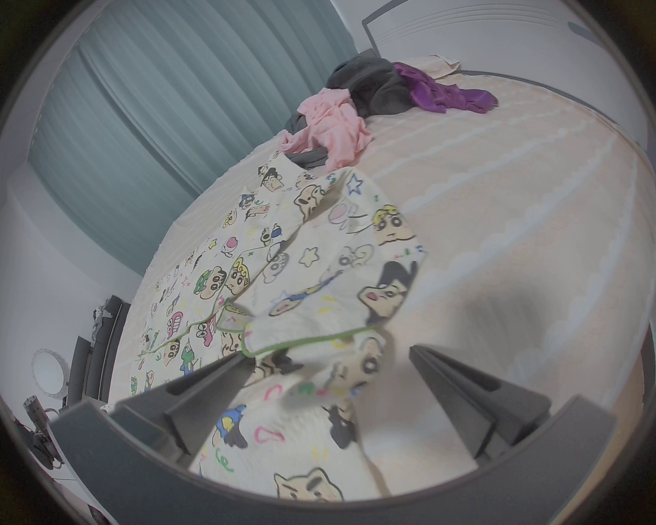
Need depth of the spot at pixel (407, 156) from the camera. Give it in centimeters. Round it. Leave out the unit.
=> 20
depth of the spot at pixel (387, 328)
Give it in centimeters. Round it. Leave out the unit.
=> 11
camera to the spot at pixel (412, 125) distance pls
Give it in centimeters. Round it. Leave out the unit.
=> 25
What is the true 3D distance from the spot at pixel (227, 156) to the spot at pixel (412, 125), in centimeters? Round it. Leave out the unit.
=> 144
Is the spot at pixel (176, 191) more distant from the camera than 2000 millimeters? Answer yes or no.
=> No.
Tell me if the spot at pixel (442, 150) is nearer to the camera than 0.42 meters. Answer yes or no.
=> Yes.
